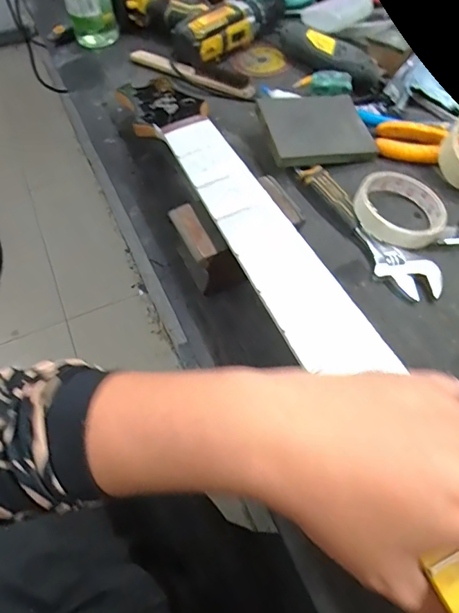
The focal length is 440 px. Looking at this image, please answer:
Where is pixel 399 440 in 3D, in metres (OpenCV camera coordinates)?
(0.079, 0.063, 0.211)

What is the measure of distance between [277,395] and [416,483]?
7.3 cm

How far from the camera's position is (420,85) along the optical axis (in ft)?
1.806

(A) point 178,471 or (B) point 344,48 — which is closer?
(A) point 178,471

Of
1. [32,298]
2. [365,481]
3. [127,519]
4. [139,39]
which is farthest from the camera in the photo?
[32,298]

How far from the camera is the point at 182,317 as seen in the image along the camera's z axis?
401mm

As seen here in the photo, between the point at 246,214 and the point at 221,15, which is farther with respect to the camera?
the point at 221,15

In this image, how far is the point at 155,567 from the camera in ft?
1.660

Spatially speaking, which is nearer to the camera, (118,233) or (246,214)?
(246,214)

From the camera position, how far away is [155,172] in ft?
1.649

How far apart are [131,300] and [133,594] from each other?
96.5 cm

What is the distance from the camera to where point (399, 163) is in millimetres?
497

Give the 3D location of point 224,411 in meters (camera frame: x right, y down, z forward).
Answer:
(-0.002, 0.052, 0.224)

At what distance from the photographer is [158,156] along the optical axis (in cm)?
51.2

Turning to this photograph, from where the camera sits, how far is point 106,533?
20.49 inches

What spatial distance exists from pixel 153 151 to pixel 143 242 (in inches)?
5.23

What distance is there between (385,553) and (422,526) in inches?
0.84

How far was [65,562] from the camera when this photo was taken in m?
0.465

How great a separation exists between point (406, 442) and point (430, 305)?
0.699ft

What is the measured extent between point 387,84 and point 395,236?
23.4cm

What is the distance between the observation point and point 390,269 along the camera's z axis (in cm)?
40.2

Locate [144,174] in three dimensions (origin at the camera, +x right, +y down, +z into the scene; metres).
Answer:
(-0.098, -0.152, 0.503)

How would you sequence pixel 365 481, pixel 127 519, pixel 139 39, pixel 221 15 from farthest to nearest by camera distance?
pixel 139 39, pixel 221 15, pixel 127 519, pixel 365 481
